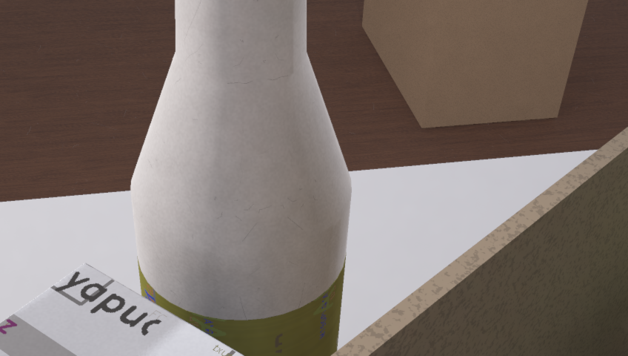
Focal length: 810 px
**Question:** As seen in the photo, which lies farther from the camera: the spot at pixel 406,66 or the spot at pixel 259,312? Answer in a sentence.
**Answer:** For the spot at pixel 406,66 versus the spot at pixel 259,312, the deeper object is the spot at pixel 406,66.

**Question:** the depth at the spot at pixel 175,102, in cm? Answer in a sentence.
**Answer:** Looking through the camera, the spot at pixel 175,102 is about 19.2cm away.

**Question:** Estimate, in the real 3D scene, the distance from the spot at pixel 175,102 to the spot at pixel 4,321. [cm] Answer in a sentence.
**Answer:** Going straight from the spot at pixel 175,102 to the spot at pixel 4,321 covers 6.4cm.

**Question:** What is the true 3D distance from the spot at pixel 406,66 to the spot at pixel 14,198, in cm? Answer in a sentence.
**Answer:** The spot at pixel 14,198 lies at a distance from the spot at pixel 406,66 of about 82.3cm.

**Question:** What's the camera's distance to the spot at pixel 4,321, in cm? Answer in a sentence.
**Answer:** From the lens, the spot at pixel 4,321 is about 18.5cm away.

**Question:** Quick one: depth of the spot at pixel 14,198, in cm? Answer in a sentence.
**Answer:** The camera is separated from the spot at pixel 14,198 by 140.3cm.

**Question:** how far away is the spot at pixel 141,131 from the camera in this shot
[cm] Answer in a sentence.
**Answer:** The spot at pixel 141,131 lies at roughly 159.1cm from the camera.

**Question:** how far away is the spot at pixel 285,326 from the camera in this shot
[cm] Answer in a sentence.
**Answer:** As far as I can tell, the spot at pixel 285,326 is 21.5cm from the camera.

